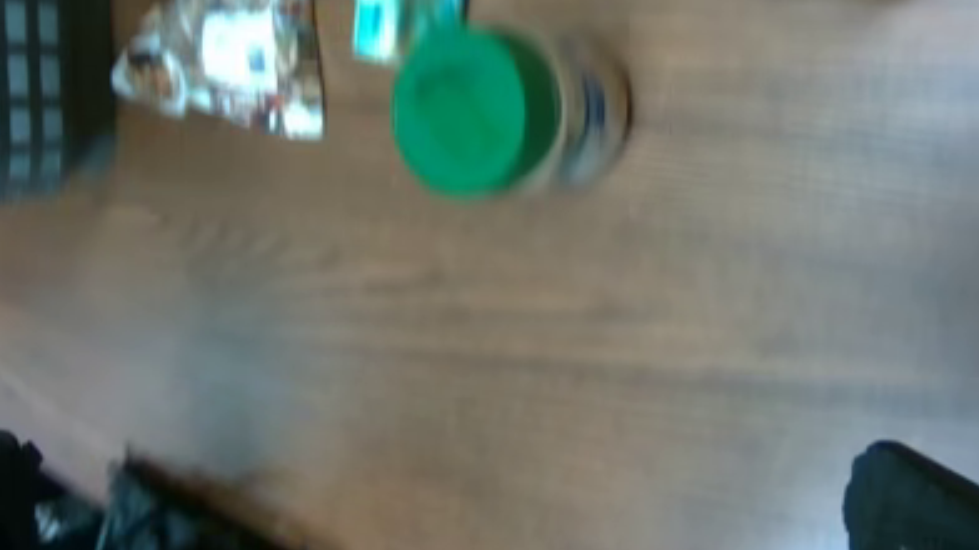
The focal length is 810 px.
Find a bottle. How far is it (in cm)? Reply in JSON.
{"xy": [510, 101], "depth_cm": 29.1}
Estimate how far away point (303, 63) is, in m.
0.465
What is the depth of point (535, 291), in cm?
39.0
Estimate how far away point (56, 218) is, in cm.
68.7
